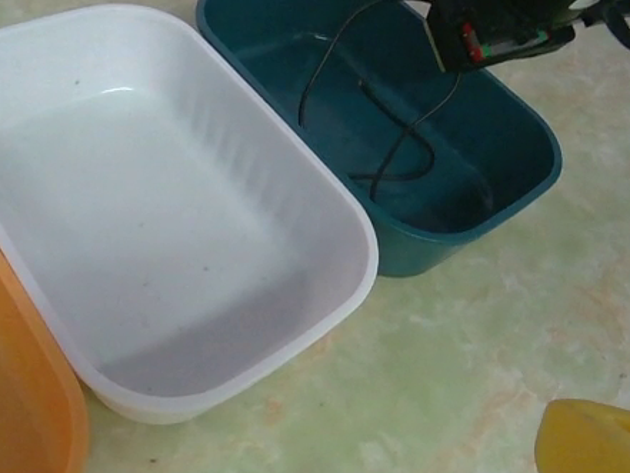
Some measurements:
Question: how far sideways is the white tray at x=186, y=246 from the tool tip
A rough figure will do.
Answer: 0.04 meters to the left

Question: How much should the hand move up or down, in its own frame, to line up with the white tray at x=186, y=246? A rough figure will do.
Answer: 0.11 meters down

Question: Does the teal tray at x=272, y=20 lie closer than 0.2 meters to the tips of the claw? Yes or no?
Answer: No

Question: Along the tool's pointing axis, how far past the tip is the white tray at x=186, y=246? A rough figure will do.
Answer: About 0.21 meters

